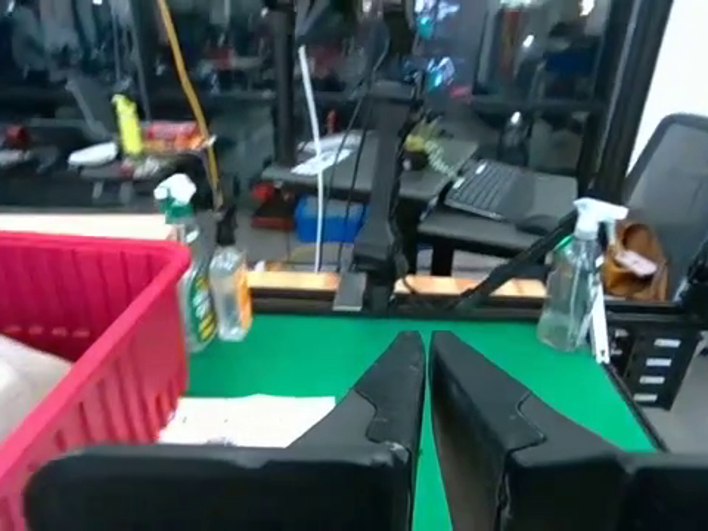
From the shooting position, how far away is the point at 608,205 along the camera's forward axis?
28.77 inches

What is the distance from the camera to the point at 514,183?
1448 millimetres

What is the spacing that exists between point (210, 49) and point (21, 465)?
3.488 m

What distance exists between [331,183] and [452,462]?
113.6 centimetres

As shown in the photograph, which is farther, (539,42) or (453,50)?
(539,42)

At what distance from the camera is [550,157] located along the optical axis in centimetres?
349.1

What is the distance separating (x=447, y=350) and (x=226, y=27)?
12.074 ft

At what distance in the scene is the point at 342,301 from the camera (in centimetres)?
91.4

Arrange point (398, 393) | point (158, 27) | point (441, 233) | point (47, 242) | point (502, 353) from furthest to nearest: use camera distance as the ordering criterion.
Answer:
point (158, 27), point (441, 233), point (502, 353), point (47, 242), point (398, 393)

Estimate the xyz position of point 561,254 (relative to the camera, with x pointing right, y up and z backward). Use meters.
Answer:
(0.359, 0.019, -0.812)

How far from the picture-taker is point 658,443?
2.076ft

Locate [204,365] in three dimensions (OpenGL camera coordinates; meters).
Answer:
(-0.237, -0.158, -0.764)

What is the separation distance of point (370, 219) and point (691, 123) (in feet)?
4.271

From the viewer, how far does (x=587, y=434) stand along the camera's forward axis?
0.059 metres

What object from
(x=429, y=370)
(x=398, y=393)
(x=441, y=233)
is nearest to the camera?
(x=398, y=393)

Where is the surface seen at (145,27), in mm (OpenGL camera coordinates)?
(-1396, 1597, -3238)

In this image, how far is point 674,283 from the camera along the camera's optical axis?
1.381m

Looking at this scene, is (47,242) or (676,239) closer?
(47,242)

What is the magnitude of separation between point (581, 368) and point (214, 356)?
610 millimetres

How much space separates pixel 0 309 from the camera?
643 mm

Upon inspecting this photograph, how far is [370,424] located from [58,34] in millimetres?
4108

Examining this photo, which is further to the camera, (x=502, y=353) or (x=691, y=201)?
(x=691, y=201)

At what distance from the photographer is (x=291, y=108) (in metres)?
1.309
